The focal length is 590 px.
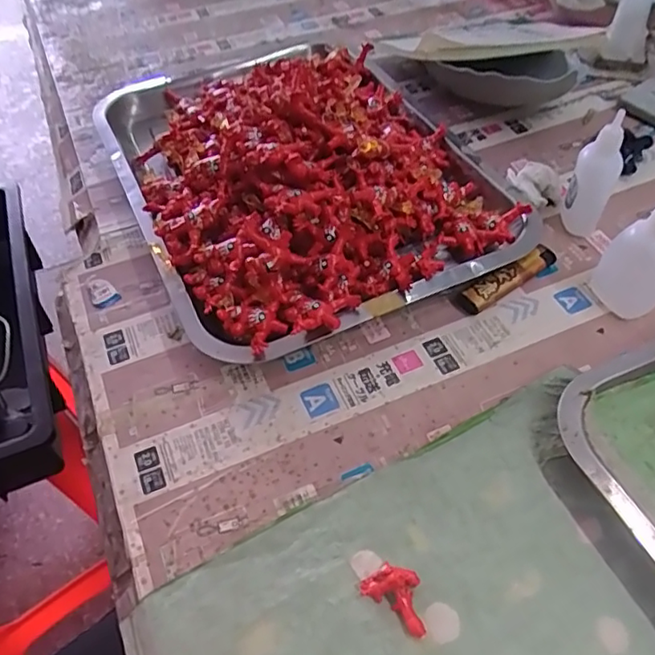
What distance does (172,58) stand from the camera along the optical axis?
0.633 meters

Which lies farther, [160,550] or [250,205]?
[250,205]

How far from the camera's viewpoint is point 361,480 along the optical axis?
0.325 metres

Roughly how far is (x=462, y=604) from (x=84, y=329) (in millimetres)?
290

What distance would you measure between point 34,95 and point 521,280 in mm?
2203

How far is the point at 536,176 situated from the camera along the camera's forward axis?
0.447m

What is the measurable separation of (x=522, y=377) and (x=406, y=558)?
136 millimetres

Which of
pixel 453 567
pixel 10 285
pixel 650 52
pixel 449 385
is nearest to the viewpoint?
pixel 453 567

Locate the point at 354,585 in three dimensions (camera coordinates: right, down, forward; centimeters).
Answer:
(1.3, 12.8, 29.1)

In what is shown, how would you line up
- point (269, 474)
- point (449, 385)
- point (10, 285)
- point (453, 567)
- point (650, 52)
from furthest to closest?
point (10, 285), point (650, 52), point (449, 385), point (269, 474), point (453, 567)

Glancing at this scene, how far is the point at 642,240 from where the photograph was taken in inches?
13.99

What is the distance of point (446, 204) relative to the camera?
0.435 meters

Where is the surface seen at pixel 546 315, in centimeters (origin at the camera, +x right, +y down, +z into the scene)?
(14.7, -0.8, 39.5)

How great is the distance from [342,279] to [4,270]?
1.706ft

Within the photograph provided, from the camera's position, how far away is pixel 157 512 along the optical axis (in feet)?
1.040

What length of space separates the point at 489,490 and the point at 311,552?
0.101 m

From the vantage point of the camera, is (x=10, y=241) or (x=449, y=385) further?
(x=10, y=241)

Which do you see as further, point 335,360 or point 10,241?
point 10,241

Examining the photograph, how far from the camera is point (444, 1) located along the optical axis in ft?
2.273

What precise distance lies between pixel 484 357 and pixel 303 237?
142mm

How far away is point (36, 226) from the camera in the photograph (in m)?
1.629

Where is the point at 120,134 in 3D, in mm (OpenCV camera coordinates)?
(-186, -174, 528)

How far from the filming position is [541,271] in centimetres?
41.4
